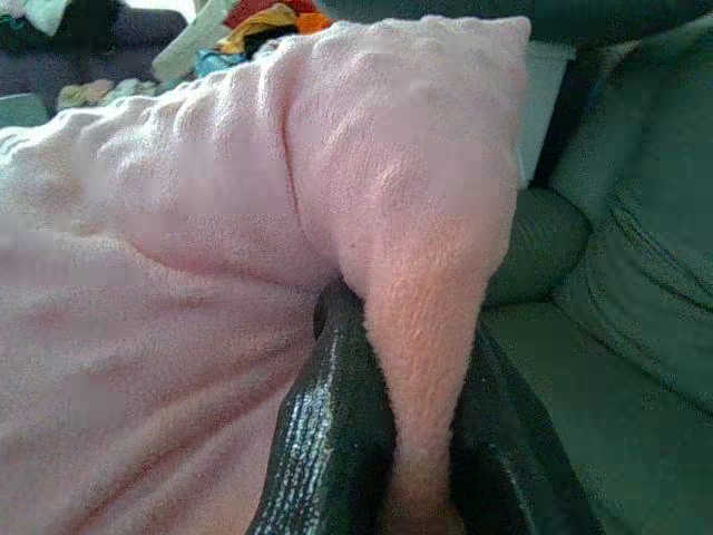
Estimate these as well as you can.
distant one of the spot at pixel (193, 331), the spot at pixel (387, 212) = the spot at pixel (193, 331)
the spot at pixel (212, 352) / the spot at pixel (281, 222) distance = 3.3 cm
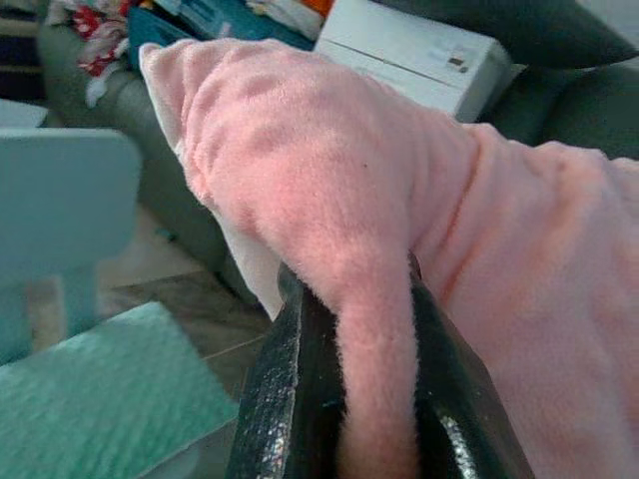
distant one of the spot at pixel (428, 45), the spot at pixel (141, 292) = the spot at pixel (141, 292)
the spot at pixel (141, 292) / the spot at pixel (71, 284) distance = 48.7 cm
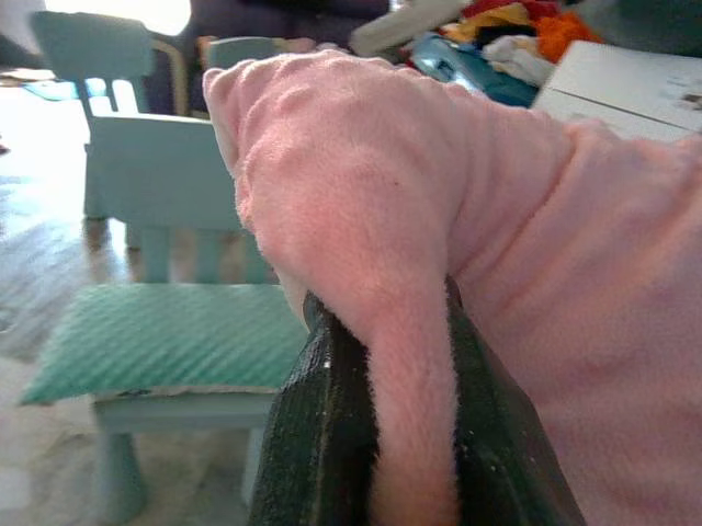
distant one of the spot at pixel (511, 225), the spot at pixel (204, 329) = the spot at pixel (204, 329)
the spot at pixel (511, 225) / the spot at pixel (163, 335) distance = 59.9 cm
